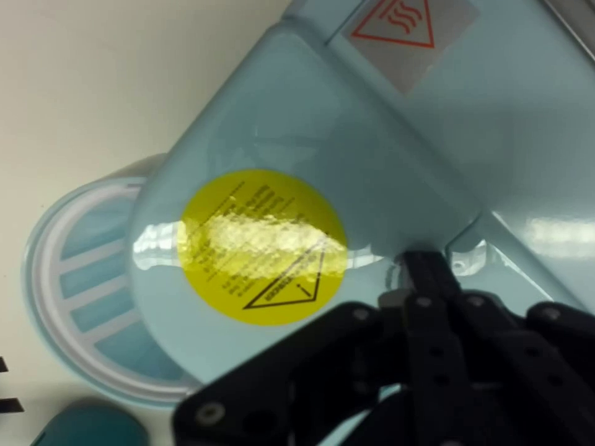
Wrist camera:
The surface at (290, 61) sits 149 millimetres from the camera.
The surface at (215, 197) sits 169 millimetres from the camera.
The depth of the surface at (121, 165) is 386 millimetres.
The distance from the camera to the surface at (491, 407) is 86 millimetres.
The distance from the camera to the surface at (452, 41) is 147 millimetres.
